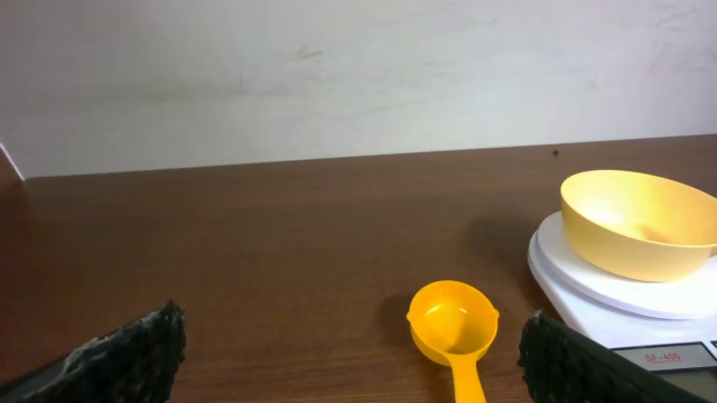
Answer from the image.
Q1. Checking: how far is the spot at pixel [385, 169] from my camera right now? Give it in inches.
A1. 22.7 inches

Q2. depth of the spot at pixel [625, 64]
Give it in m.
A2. 0.566 metres

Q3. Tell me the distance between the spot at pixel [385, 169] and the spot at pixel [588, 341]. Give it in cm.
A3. 50.7 centimetres

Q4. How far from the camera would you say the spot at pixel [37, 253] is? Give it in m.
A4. 0.422 metres

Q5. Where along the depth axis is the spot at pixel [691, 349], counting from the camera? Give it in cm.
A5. 25.0 centimetres

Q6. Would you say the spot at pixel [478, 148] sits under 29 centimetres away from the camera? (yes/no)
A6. no

